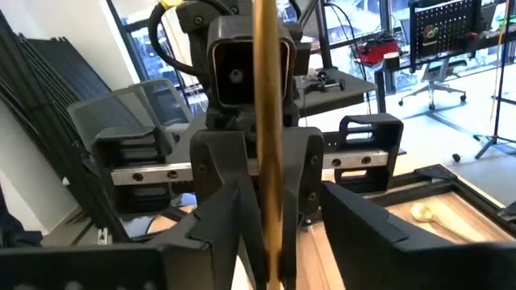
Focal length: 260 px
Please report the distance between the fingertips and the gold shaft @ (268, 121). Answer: The fingertips are 0.032 m from the gold shaft @ (268, 121).
